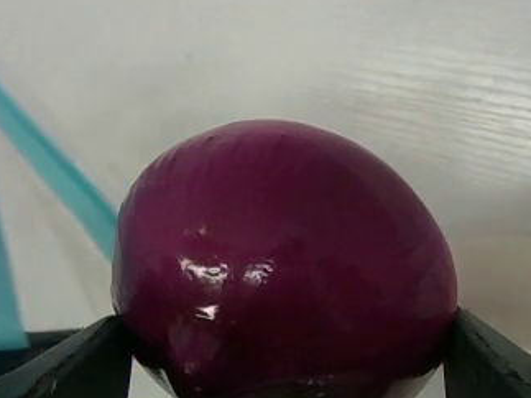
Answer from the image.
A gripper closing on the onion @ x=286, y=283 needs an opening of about 0.072 meters.
